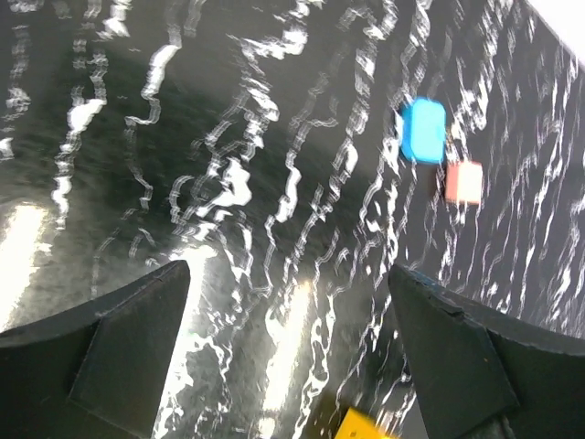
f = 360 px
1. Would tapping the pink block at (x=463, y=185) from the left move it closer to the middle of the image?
no
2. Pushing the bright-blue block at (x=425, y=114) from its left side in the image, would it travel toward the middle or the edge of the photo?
the edge
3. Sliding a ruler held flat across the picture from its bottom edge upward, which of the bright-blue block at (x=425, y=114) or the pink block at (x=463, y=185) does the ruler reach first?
the pink block
